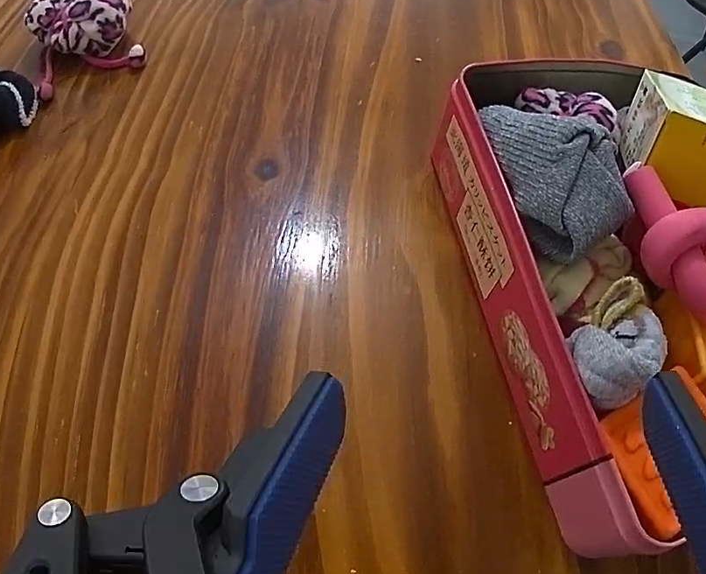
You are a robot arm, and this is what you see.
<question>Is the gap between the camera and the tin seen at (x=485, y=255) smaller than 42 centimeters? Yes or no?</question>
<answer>Yes.</answer>
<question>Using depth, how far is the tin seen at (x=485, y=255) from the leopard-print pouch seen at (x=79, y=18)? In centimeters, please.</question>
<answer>In the real scene, the tin seen at (x=485, y=255) and the leopard-print pouch seen at (x=79, y=18) are separated by 30.1 centimeters, point to point.</answer>
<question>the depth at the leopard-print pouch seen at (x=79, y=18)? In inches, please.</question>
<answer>The distance from the camera to the leopard-print pouch seen at (x=79, y=18) is 11.6 inches.</answer>
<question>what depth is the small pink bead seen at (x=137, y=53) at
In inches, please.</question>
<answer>The small pink bead seen at (x=137, y=53) has a depth from the camera of 12.2 inches.</answer>
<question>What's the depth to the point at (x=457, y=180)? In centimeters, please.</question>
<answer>The distance from the camera to the point at (x=457, y=180) is 26.1 centimeters.</answer>
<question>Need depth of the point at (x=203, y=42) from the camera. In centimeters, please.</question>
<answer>From where the picture was taken, the point at (x=203, y=42) is about 33.4 centimeters away.</answer>
